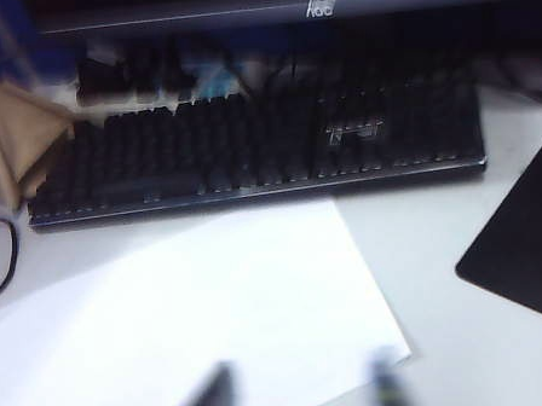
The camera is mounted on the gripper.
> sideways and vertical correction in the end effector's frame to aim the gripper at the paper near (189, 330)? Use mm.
116 mm to the left, 242 mm down
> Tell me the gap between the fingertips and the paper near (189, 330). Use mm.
Approx. 342 mm
